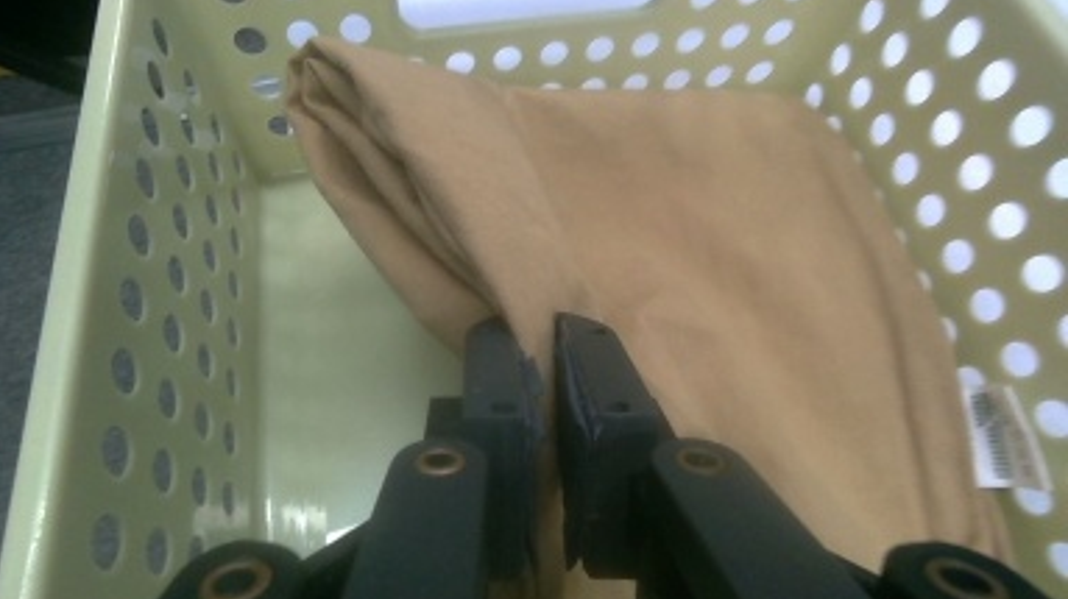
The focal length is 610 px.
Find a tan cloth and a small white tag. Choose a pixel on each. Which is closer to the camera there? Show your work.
Tan cloth: pixel (667, 213), depth ≈ 18.3 cm
Small white tag: pixel (1008, 455), depth ≈ 14.5 cm
Compare the depths: 14.5 < 18.3
Answer: small white tag
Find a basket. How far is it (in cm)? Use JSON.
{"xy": [241, 374], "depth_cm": 16.5}
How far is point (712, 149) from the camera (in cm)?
19.1
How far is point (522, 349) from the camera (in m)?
0.101
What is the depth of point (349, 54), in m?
0.122
